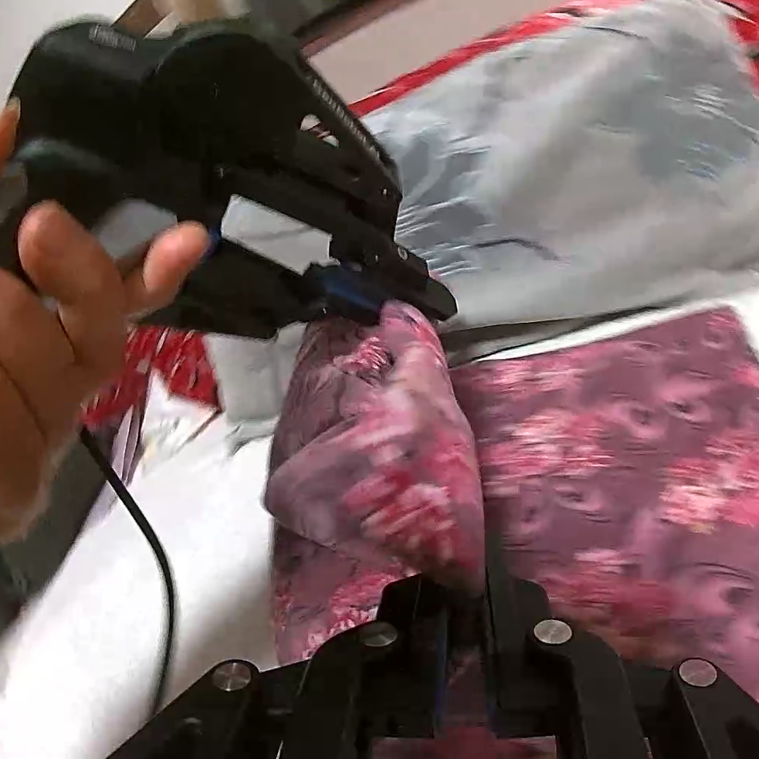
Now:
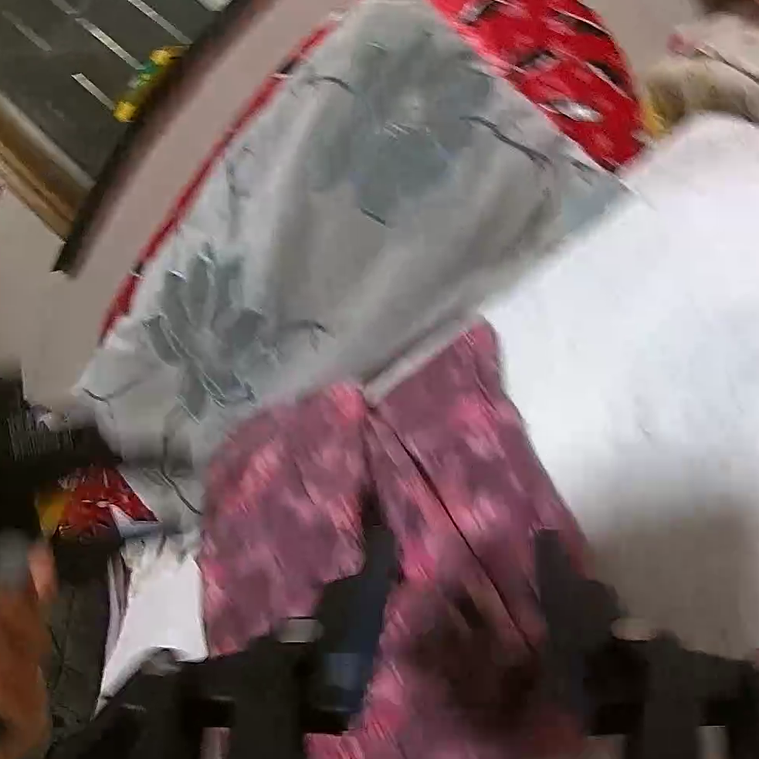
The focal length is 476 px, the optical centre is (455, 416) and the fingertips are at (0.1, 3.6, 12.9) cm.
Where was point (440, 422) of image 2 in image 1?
[710, 378]
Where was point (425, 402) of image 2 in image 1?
[680, 356]
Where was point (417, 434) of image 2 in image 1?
[676, 381]
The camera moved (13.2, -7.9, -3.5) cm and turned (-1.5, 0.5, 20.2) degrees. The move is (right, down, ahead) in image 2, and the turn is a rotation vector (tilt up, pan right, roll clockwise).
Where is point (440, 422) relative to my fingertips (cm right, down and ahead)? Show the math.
Match in image 1: (710, 378)
Lens distortion: too large to triangulate
Estimated depth ≈ 27.0 cm
Right of the camera = (x - centre x) · depth / focal length = (440 - 455) · 27.0 / 476 = -0.9 cm
Down from the camera = (y - centre y) · depth / focal length = (422 - 416) · 27.0 / 476 = 0.3 cm
From the fingertips = (right, down, depth) - fingertips = (-0.9, 0.3, 27.0) - (0.1, 3.6, 12.9) = (-1.0, -3.3, 14.1) cm
Between the fingers? no
